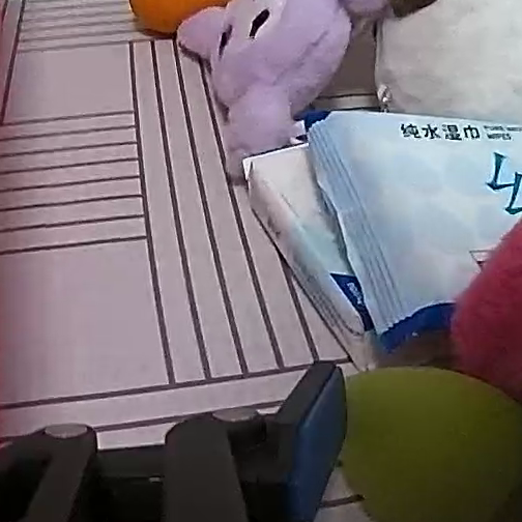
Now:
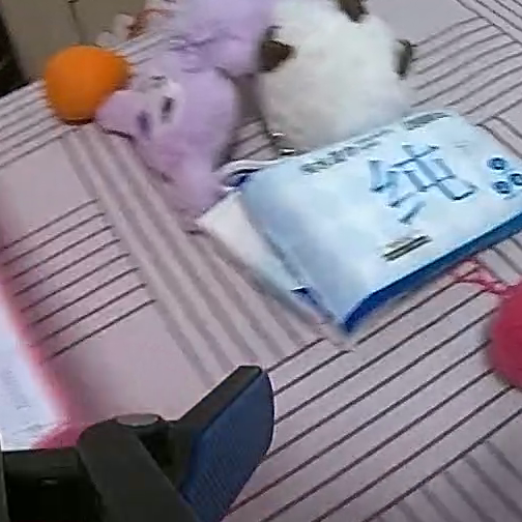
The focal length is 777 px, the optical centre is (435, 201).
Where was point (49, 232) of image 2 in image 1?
[62, 125]
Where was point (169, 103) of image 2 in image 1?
[263, 16]
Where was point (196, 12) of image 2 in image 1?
out of view
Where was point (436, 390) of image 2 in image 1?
hidden
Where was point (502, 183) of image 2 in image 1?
out of view
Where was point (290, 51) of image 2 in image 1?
out of view
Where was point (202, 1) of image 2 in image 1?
out of view
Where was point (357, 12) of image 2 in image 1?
out of view
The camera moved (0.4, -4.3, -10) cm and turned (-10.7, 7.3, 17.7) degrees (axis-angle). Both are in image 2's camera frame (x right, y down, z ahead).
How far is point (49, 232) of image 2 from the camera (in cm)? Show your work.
Same point in image 1: (62, 125)
Lens distortion: too large to triangulate
Depth by eye ≈ 34.9 cm
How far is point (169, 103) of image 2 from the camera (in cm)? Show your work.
Same point in image 1: (263, 16)
Lens distortion: too large to triangulate
Depth by eye ≈ 35.0 cm
